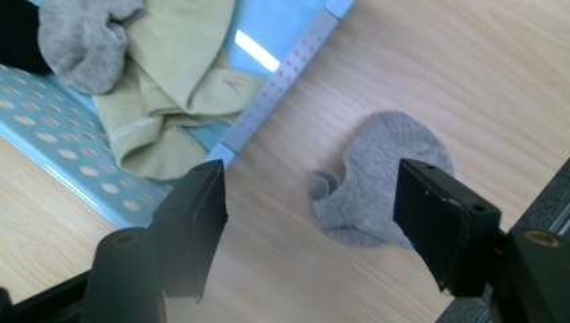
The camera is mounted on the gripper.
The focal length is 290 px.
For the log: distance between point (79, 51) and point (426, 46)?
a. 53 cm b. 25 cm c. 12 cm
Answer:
b. 25 cm
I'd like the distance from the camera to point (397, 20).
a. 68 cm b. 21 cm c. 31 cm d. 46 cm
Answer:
b. 21 cm
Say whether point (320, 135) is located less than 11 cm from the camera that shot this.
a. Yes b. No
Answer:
b. No
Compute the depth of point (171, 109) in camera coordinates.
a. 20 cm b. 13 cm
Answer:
a. 20 cm
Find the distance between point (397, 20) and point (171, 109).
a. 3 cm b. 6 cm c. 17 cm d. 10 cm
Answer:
c. 17 cm
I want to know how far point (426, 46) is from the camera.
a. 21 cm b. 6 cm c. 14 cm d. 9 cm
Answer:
a. 21 cm
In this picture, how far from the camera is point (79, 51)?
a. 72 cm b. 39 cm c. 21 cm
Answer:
c. 21 cm
